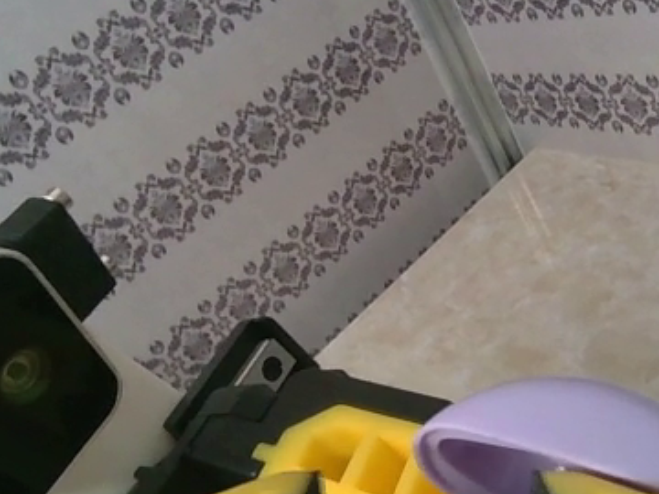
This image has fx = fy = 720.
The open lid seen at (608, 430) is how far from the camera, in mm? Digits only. 87
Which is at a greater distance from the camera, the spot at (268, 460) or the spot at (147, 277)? spot at (147, 277)
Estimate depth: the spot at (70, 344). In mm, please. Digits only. 133
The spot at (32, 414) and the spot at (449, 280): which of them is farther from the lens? spot at (449, 280)
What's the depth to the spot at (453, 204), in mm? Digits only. 882
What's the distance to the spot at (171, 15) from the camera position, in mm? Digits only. 675
